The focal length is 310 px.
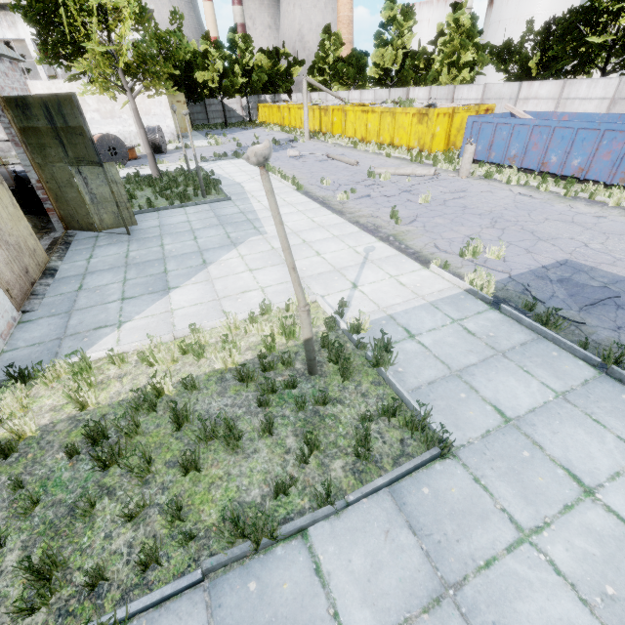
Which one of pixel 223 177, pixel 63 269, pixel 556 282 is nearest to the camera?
pixel 556 282

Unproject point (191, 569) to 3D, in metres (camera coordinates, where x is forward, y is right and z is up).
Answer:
(3.01, -1.16, -2.48)

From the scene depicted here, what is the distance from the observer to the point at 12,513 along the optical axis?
329 cm

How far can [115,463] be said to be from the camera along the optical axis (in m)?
3.91

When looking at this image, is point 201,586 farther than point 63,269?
No

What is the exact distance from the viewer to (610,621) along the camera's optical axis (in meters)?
2.61

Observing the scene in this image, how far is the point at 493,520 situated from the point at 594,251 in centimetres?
833

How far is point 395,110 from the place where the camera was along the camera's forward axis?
21812 mm

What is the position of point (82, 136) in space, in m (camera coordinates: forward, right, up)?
(8.72, -6.42, 4.92)

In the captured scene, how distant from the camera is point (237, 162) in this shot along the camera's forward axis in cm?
2138

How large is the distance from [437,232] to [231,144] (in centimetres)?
2605

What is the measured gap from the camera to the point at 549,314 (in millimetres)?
5586

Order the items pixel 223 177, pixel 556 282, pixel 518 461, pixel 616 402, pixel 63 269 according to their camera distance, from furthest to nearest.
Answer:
pixel 223 177 > pixel 63 269 > pixel 556 282 > pixel 616 402 > pixel 518 461

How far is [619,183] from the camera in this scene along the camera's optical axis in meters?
12.3

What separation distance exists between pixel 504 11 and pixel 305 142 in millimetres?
45454

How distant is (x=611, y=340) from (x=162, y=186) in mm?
17324

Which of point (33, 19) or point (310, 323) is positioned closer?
point (310, 323)

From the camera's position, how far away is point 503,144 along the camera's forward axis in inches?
631

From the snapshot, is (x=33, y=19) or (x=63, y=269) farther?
(x=33, y=19)

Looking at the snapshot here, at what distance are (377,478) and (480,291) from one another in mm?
4691

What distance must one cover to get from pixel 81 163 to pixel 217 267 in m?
5.41

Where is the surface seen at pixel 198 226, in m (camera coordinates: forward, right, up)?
(11.09, -4.04, 3.07)

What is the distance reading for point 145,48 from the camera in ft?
47.6
